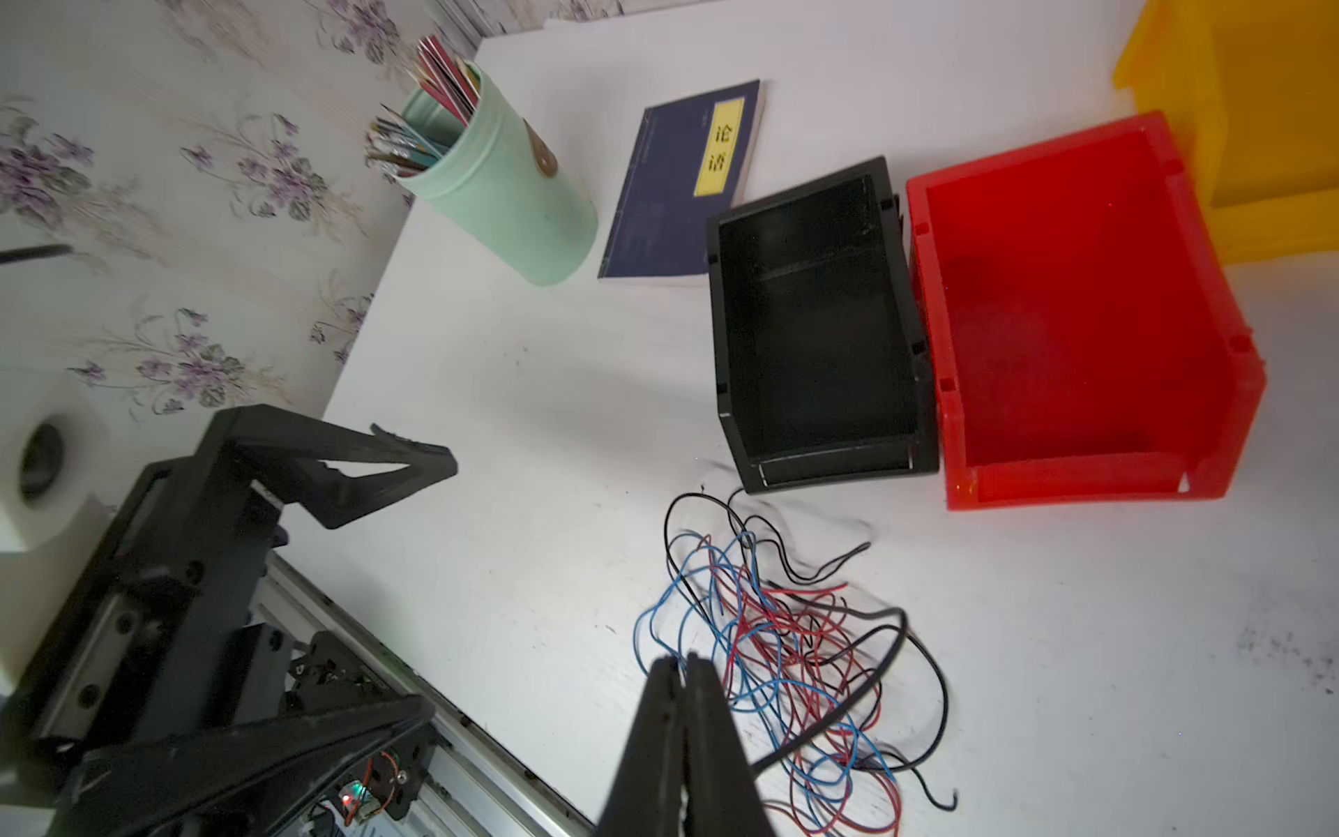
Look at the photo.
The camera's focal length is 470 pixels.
For a 9.1 inches opening, is the black plastic bin at pixel (825,376) narrow enough? -> yes
What's the depth of the red bin at pixel (1099,370) in this frame? -> 11.1 inches
Depth estimate for the black plastic bin at pixel (825,376), please. -> 13.7 inches
